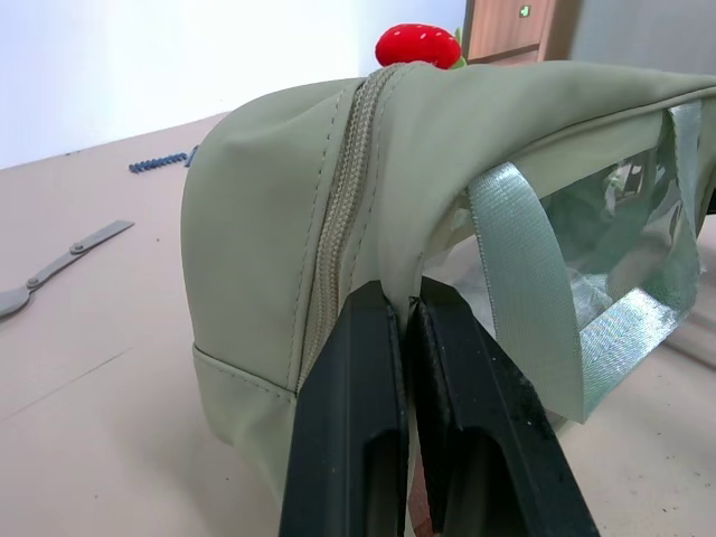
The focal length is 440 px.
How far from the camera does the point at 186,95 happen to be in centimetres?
59.4

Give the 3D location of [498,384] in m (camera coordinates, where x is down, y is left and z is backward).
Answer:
(0.017, -0.021, -0.065)

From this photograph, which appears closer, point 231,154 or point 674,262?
point 231,154

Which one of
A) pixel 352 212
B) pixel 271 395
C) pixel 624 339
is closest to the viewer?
pixel 352 212

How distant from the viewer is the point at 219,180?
0.385 ft

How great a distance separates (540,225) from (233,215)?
77 millimetres

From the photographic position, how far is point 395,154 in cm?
9.7

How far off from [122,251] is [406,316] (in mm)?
312

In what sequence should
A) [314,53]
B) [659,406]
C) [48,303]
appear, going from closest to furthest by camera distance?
1. [659,406]
2. [48,303]
3. [314,53]

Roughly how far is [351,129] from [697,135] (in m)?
0.15

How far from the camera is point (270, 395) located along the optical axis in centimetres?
13.1

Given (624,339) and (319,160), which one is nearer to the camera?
(319,160)

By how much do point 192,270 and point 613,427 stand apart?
20.6cm

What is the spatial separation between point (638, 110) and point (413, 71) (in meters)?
0.08

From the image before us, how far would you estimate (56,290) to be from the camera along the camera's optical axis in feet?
0.97

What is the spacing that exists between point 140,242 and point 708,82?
356 mm

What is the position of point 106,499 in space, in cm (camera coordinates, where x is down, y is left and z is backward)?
(9.6, 10.4, -18.1)

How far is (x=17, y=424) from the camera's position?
210 mm

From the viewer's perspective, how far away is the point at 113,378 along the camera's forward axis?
233 mm

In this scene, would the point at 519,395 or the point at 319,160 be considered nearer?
the point at 519,395

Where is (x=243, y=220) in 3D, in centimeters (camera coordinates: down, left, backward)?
(-1.3, 3.0, -11.8)

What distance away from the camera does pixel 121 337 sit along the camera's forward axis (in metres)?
0.26

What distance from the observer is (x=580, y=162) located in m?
0.12
